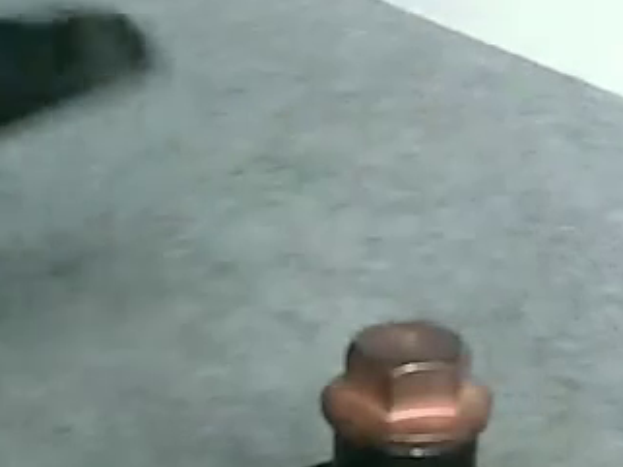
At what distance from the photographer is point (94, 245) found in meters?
0.34

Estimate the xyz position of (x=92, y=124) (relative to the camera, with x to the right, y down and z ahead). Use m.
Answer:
(-0.094, -0.046, 0.409)

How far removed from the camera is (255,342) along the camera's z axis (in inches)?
11.71

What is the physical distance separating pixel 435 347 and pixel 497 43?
1.414 feet

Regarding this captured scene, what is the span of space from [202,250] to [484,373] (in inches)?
4.58

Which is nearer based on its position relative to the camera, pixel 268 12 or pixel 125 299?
pixel 125 299

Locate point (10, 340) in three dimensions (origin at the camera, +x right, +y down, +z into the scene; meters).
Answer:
(-0.095, 0.035, 0.296)

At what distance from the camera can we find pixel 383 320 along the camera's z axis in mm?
308

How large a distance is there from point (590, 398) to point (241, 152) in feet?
0.63

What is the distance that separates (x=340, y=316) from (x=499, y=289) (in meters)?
0.06

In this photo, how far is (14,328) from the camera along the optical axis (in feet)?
0.98

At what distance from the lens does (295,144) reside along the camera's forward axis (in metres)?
0.41

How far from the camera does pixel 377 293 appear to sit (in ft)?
1.05

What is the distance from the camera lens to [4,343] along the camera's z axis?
0.29 m

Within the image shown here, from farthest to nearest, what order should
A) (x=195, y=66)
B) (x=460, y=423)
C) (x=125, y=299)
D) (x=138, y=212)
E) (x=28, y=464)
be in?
(x=195, y=66) > (x=138, y=212) > (x=125, y=299) > (x=28, y=464) > (x=460, y=423)

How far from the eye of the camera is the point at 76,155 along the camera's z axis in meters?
0.39

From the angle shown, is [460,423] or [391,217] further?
[391,217]

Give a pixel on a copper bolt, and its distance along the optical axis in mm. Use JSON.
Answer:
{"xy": [408, 388], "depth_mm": 105}
